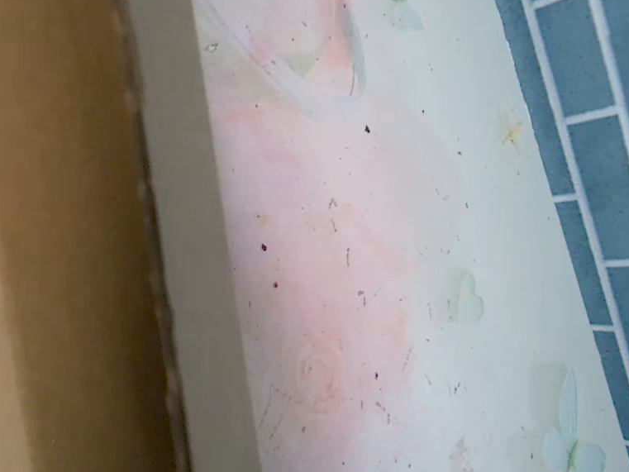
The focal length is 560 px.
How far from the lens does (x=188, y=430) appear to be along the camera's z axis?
7.0 centimetres

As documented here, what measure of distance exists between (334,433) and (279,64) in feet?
0.634

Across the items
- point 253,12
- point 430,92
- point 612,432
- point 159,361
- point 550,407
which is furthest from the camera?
point 612,432

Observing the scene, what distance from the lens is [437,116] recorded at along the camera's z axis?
43.0 cm

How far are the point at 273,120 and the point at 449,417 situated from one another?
22.5cm

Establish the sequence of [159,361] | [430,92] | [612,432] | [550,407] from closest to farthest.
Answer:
[159,361] < [430,92] < [550,407] < [612,432]

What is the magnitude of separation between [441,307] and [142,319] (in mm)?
363

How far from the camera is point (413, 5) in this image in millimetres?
419

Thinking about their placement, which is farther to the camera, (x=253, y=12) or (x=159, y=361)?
(x=253, y=12)

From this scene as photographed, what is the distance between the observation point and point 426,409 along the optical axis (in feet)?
1.293

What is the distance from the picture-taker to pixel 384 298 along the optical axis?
0.370 metres

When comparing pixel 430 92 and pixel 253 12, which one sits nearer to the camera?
pixel 253 12

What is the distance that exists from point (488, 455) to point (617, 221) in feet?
0.764

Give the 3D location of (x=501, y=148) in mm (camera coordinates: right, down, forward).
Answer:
(130, -60, 490)

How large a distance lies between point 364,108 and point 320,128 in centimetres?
4.3

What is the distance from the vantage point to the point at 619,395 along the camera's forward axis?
25.16 inches

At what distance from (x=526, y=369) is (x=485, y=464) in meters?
0.085

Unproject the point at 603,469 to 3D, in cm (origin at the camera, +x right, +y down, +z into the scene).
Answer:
(24.1, 19.5, 58.5)

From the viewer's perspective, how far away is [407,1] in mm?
413

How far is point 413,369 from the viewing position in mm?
386

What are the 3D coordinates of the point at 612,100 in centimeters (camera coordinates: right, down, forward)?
(21.4, -9.5, 52.7)

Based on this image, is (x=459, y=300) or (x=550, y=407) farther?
(x=550, y=407)

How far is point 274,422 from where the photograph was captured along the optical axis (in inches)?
11.56
